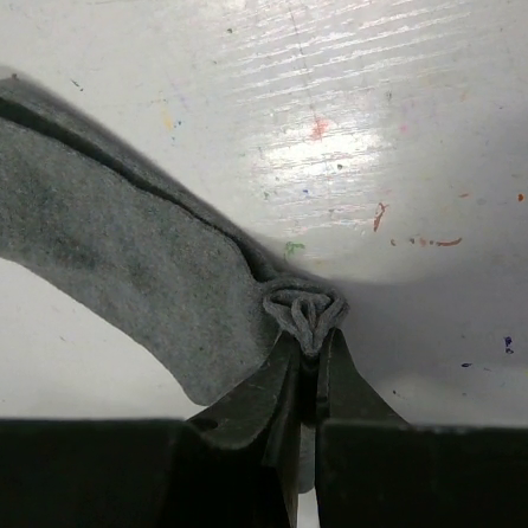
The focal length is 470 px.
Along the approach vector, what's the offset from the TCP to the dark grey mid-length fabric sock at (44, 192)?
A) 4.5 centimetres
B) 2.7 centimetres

A)

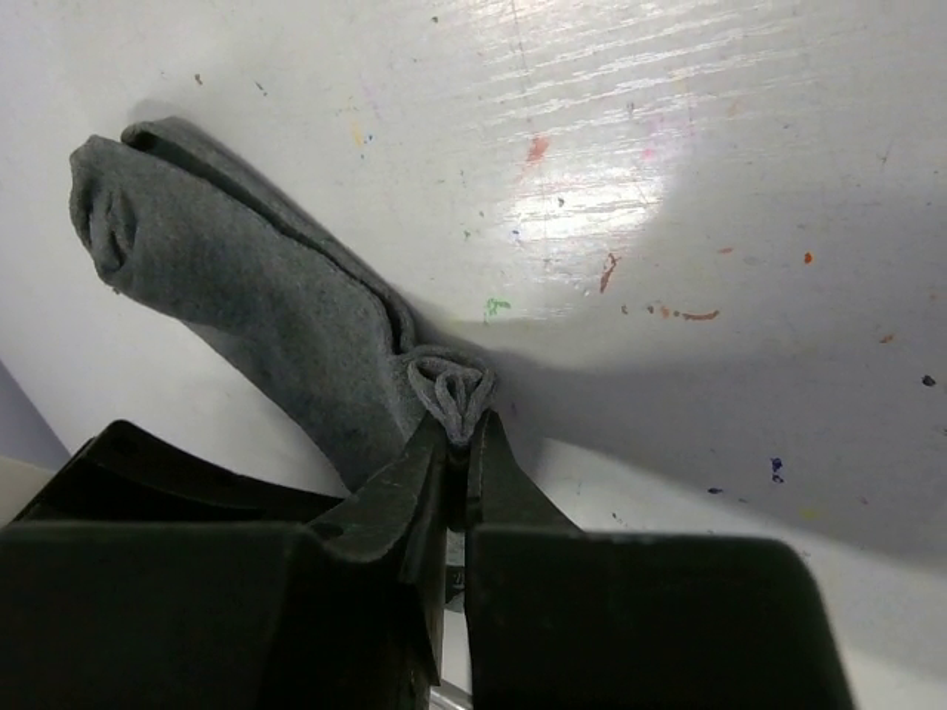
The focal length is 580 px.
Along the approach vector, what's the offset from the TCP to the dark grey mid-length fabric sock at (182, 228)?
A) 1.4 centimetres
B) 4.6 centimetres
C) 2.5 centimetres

B)

